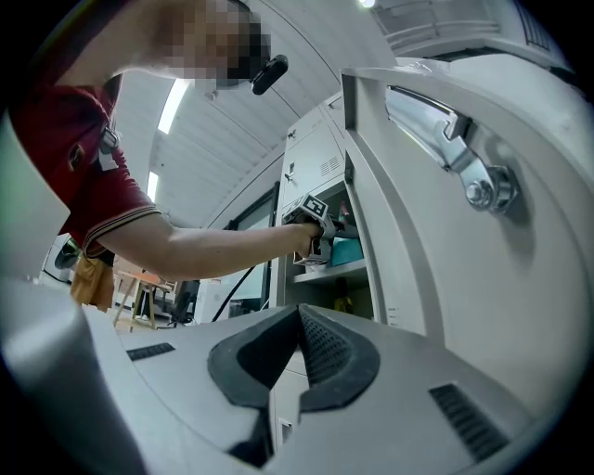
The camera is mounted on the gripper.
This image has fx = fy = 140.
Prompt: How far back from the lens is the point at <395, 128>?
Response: ~0.105 meters.

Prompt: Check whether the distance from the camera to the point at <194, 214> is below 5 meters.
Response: Yes.

